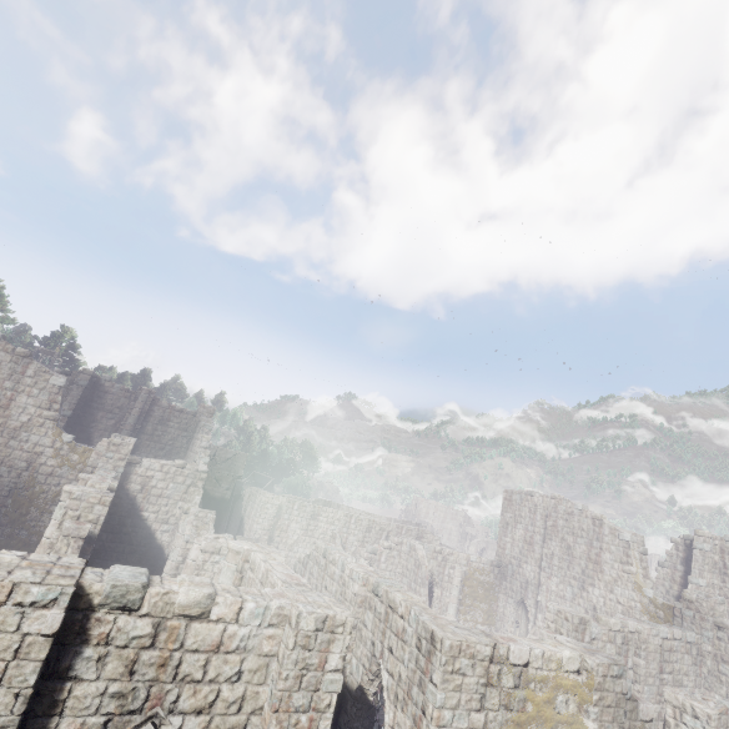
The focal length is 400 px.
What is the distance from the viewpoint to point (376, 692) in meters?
11.6

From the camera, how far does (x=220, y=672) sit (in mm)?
7051

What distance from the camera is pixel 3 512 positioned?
2073 centimetres

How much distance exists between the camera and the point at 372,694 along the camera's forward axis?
1166cm

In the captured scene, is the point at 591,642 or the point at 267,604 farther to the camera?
the point at 591,642

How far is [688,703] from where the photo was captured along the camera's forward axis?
12.5 m

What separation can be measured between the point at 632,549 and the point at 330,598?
24898 mm

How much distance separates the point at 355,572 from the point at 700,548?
29.3 m

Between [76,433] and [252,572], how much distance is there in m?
26.9

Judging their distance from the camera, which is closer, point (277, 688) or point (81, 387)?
point (277, 688)

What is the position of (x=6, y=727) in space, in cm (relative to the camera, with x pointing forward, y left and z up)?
(543, 492, -500)

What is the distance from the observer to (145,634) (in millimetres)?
6618

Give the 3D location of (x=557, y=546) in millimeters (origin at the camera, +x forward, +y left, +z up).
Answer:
(29173, -14169, -13442)

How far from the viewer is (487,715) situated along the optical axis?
365 inches

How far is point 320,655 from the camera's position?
757cm

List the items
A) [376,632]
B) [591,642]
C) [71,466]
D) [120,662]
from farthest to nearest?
[71,466]
[591,642]
[376,632]
[120,662]

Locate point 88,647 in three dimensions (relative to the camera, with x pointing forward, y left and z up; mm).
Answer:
(6244, 4361, -4481)

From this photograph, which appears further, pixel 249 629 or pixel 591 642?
pixel 591 642

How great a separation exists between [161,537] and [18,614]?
68.5 ft

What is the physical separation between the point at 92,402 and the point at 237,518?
14.8m

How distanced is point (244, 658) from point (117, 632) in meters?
2.23

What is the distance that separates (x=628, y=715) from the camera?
10961mm

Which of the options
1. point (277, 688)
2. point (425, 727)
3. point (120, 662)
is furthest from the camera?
point (425, 727)
